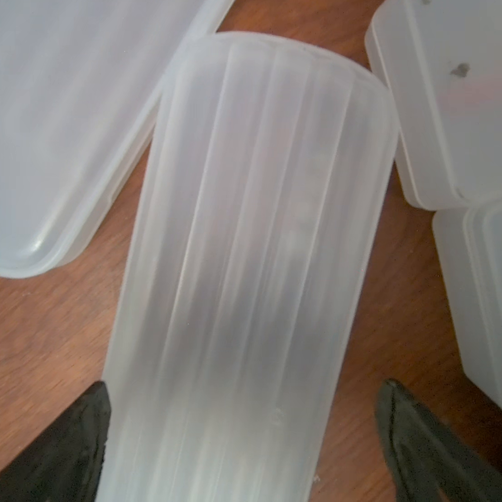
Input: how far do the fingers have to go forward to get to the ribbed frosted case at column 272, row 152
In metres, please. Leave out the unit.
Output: 0.039
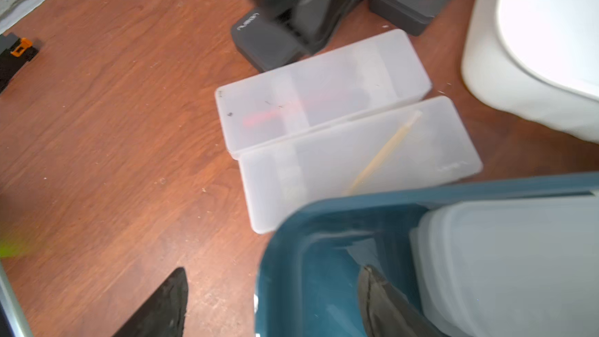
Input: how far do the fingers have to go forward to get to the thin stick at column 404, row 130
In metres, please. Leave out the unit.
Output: 0.137
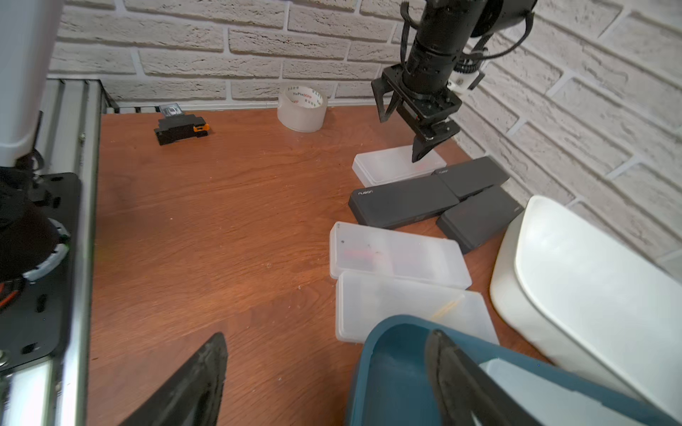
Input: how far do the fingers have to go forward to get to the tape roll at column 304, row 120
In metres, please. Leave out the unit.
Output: 0.419
